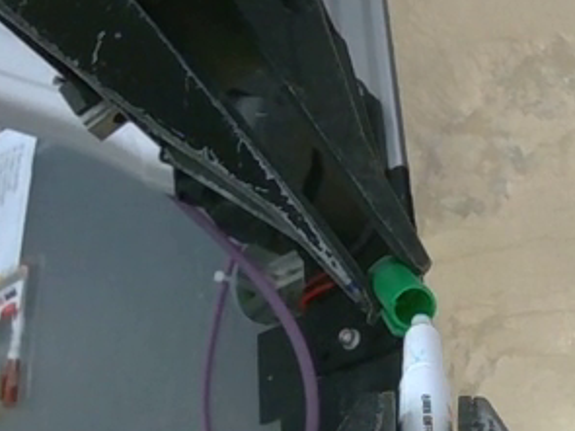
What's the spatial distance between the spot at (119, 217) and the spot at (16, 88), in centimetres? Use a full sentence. The Euclidean distance from the spot at (119, 217) to the spot at (16, 88) measures 30.4 cm.
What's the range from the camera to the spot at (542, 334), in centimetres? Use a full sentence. In this image, the depth of the spot at (542, 334) is roughly 44.7 cm.
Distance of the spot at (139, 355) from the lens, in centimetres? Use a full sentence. In this image, the depth of the spot at (139, 355) is roughly 66.7 cm.
